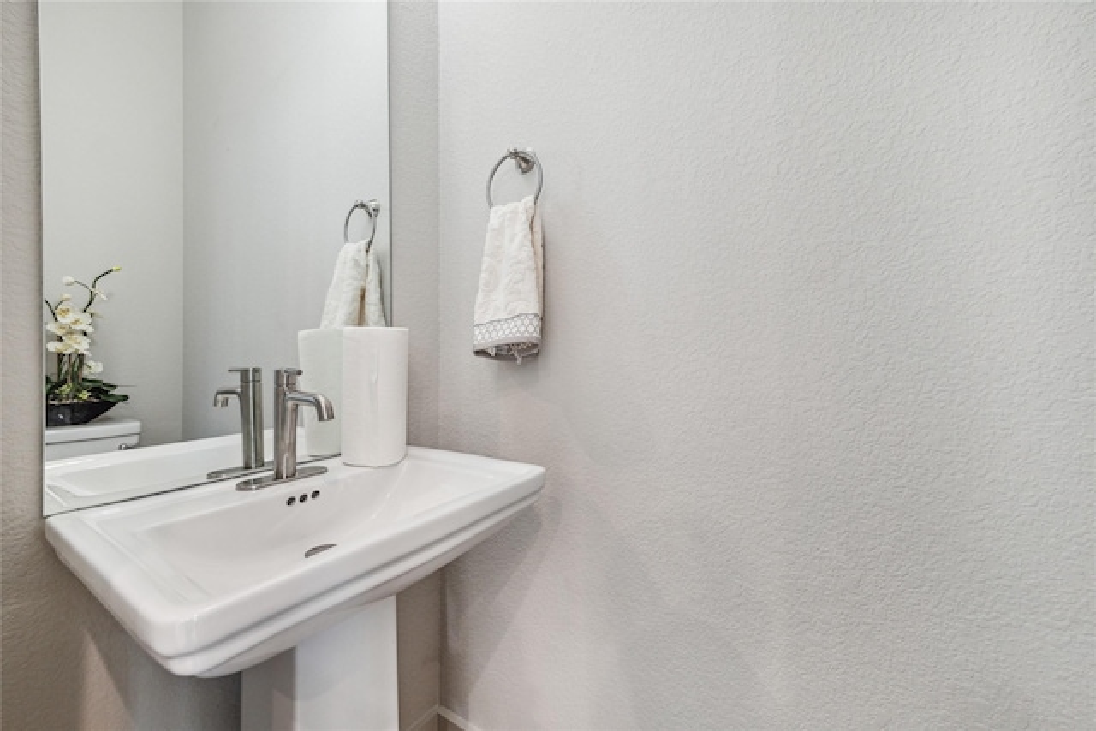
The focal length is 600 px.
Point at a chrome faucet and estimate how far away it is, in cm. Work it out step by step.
Position in the image: (288, 428)
Edges: (278, 481), (300, 370)
Size in pixels = √((300 - 278)² + (481 - 370)²) = 113 px
Real size ≈ 17.9 cm
Distance = focal length × real size / size in pixels = 600 × 17.9 / 113 = 95.0 cm
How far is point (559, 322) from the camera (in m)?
1.095
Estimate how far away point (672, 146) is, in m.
0.967
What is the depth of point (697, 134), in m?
0.941
